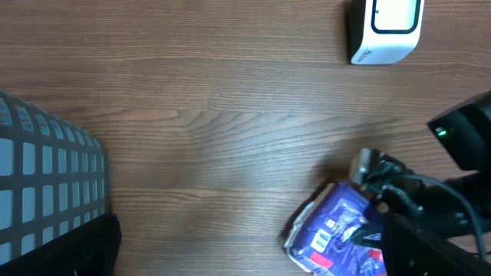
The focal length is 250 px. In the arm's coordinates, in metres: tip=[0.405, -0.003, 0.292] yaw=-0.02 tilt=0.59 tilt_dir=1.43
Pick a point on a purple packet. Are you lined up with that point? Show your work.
Purple packet: pixel (319, 248)
Spot straight below the gripper: (230, 185)
Offset right in the image ≈ 0.118 m
Offset up in the image ≈ -0.078 m
Image right, in the arm's axes = (cos(yaw), sin(yaw)) = (cos(-0.02), sin(-0.02)) = (1.000, -0.020)
Image up, in the arm's axes = (-sin(yaw), cos(yaw)) = (0.020, 1.000)
Move = offset right · image right + offset up · image up = 0.118 · (1.000, -0.020) + (-0.078) · (0.020, 1.000) = (0.116, -0.080) m
Goal = tip + move = (0.405, -0.003) + (0.116, -0.080) = (0.521, -0.083) m
Length of the move = √(0.116² + (-0.080)²) = 0.141 m
Lined up (within 0.02 m)? 0.141 ≥ 0.02, so no
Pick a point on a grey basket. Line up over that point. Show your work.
Grey basket: pixel (54, 156)
Spot straight below the gripper: (230, 185)
Offset right in the image ≈ -0.169 m
Offset up in the image ≈ 0.033 m
Image right, in the arm's axes = (cos(yaw), sin(yaw)) = (cos(-0.02), sin(-0.02)) = (1.000, -0.020)
Image up, in the arm's axes = (-sin(yaw), cos(yaw)) = (0.020, 1.000)
Move = offset right · image right + offset up · image up = -0.169 · (1.000, -0.020) + 0.033 · (0.020, 1.000) = (-0.168, 0.036) m
Goal = tip + move = (0.405, -0.003) + (-0.168, 0.036) = (0.237, 0.033) m
Length of the move = √((-0.168)² + 0.036²) = 0.172 m
Lined up already (within 0.02 m)? 0.172 ≥ 0.02, so no
